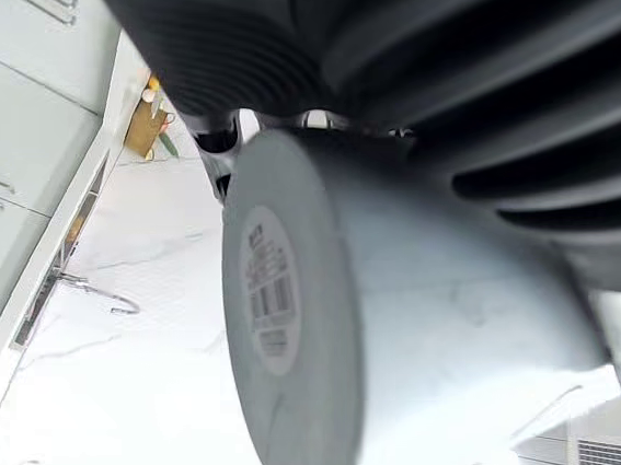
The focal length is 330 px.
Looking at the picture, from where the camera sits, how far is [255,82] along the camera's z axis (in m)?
0.072

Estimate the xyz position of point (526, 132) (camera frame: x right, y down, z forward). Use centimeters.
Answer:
(3.6, -1.7, 5.4)

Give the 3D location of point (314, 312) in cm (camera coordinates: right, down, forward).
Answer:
(0.1, 1.7, 7.1)

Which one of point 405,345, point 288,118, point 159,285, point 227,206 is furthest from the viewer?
point 159,285

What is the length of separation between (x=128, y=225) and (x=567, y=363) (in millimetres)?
1429

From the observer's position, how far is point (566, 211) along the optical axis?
60 millimetres

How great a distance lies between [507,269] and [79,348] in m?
1.478

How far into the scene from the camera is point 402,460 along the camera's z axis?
0.059 meters

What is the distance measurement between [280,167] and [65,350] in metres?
1.459

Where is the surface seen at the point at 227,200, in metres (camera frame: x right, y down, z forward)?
(-0.025, -0.010, 0.102)

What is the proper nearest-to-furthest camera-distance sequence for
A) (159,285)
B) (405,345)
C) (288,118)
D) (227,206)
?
(405,345) < (288,118) < (227,206) < (159,285)

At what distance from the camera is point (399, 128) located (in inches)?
2.76

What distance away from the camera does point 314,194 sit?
6.8cm

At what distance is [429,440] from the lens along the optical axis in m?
0.060

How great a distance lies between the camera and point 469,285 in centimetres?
6.6

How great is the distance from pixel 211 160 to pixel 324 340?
76mm

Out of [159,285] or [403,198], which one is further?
[159,285]

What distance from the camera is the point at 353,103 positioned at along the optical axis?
6.7cm

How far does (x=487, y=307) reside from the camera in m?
0.066

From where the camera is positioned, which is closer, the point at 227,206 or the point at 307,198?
the point at 307,198

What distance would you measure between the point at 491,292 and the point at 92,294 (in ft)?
4.716

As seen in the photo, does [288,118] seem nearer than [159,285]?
Yes

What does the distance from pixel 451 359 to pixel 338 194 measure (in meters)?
0.039
